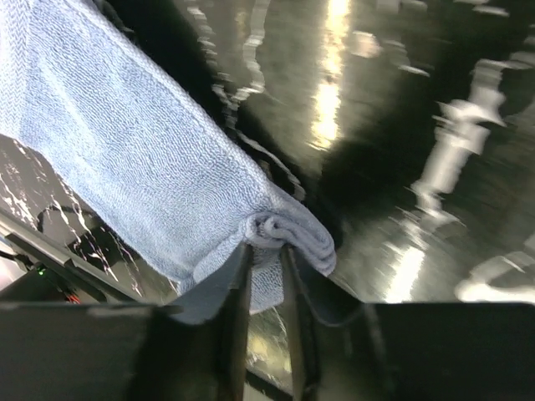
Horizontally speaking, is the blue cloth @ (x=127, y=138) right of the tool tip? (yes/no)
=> no
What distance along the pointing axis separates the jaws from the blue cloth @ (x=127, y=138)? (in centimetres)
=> 4.6 cm
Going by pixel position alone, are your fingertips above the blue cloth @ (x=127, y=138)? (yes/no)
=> no
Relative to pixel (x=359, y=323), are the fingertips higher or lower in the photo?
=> higher
